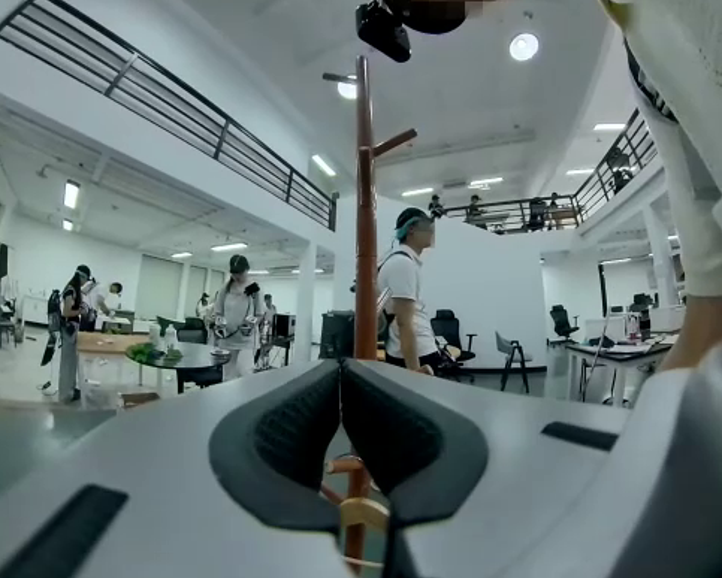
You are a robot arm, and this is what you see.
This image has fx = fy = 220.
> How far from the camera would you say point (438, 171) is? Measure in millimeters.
6421
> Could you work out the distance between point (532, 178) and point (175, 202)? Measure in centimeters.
965.0
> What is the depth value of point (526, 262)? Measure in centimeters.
447.9
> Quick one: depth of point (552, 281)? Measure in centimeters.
449.3
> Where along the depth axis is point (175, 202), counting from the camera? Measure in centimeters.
265.6
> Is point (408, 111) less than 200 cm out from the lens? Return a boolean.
false
